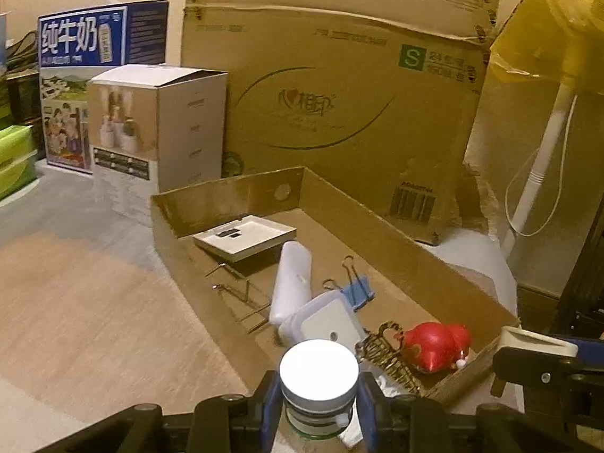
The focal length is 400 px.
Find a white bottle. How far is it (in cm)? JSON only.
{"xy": [291, 276], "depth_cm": 37.8}
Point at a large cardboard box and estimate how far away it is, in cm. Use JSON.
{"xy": [346, 84], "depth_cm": 43.3}
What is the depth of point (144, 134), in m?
0.39
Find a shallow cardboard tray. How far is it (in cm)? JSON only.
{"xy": [443, 276], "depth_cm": 38.5}
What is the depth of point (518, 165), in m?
0.91
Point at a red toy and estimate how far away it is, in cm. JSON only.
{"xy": [437, 342], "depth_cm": 32.7}
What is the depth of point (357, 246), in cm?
47.6
